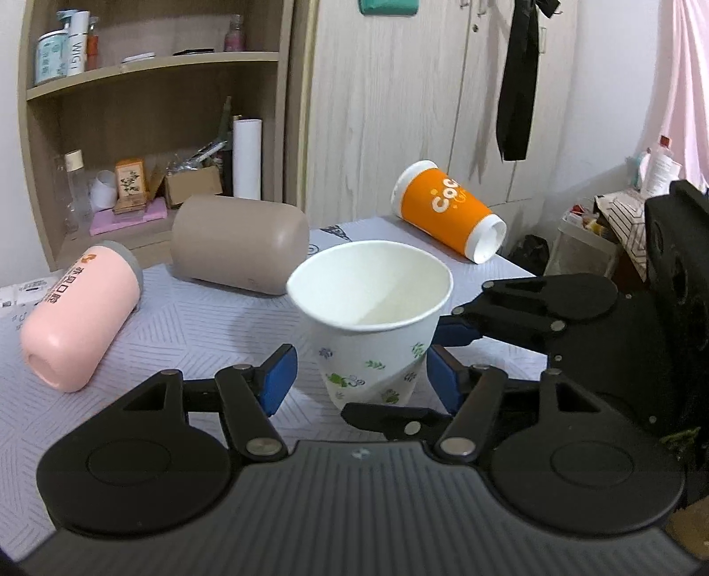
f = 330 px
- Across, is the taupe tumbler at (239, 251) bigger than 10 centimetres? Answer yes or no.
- no
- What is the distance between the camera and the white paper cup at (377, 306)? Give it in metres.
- Somewhere near 0.181 metres.
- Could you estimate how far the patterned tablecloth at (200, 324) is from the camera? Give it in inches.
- 9.2 inches.
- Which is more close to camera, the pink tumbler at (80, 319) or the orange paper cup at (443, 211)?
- The pink tumbler.
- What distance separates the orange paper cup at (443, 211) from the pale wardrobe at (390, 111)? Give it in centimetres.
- Roughly 33.8 centimetres in a straight line.
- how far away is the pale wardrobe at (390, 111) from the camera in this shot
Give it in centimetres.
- Its depth is about 59.7 centimetres.
